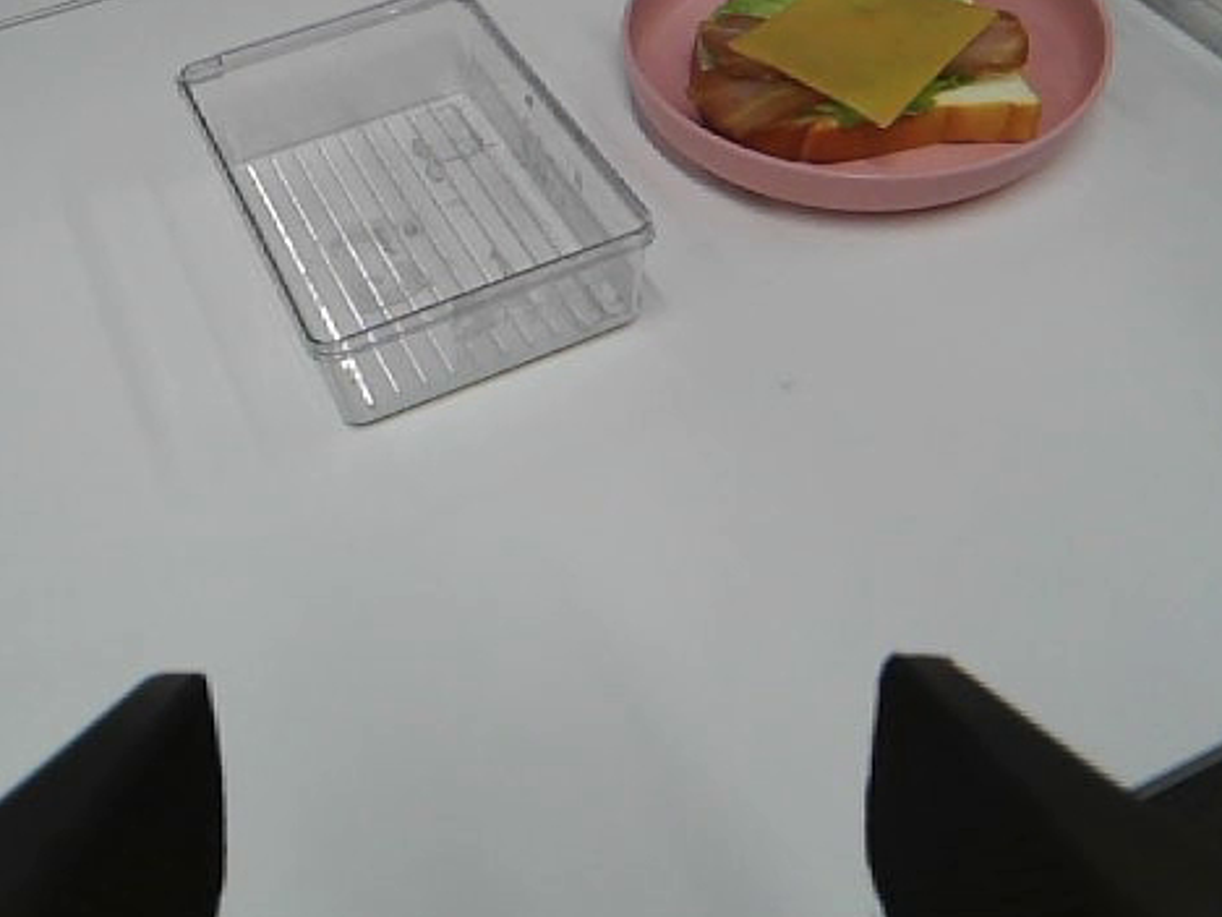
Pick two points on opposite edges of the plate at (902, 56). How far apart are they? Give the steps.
Real size ~ 20.4 cm
Opposite edges: (625, 56), (1108, 56)
Size in pixels = 1108 - 625 = 483 px
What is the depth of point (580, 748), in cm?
38.6
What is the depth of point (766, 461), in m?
0.453
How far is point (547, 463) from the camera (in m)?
0.459
